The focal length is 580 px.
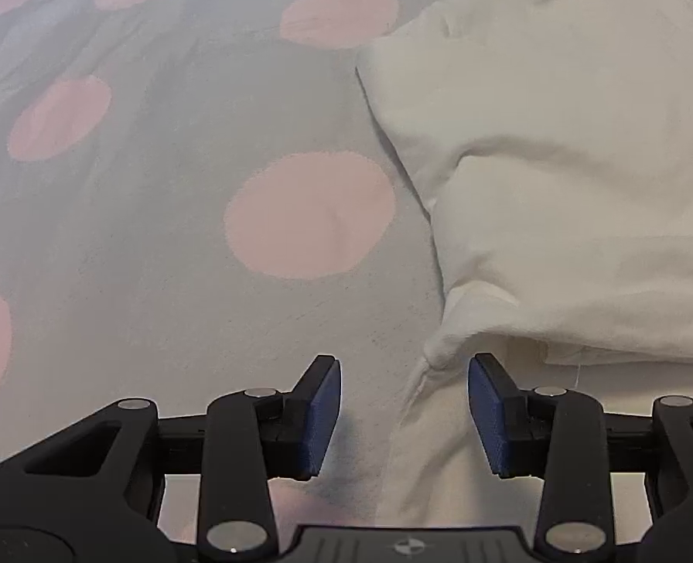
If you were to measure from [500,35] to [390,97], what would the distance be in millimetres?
84

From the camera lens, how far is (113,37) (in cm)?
35.1

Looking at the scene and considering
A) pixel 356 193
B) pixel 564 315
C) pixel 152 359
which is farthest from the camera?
pixel 356 193

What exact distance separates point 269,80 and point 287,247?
0.112 m

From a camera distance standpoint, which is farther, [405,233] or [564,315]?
[405,233]

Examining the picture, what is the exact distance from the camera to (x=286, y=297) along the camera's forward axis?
0.739 ft

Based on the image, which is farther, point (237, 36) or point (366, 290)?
point (237, 36)

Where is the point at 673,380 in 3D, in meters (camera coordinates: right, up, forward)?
(0.114, -0.037, 0.178)

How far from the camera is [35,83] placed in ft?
1.113

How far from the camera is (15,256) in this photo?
0.259m

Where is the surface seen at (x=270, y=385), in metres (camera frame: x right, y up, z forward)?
(-0.028, -0.038, 0.207)

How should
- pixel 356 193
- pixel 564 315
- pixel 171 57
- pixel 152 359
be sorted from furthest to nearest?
pixel 171 57
pixel 356 193
pixel 152 359
pixel 564 315

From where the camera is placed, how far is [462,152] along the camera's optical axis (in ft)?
0.754

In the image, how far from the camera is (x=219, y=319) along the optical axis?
0.224m

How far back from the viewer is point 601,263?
0.627 feet

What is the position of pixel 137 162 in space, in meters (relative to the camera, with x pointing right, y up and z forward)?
(-0.109, 0.059, 0.279)

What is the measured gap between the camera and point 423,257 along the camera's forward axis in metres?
0.225

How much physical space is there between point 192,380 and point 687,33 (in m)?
0.323

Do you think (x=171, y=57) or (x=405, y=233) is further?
(x=171, y=57)

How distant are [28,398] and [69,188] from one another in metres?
0.115

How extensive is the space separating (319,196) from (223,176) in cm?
5.0

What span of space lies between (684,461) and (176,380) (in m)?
0.181

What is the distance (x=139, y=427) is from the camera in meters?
0.092
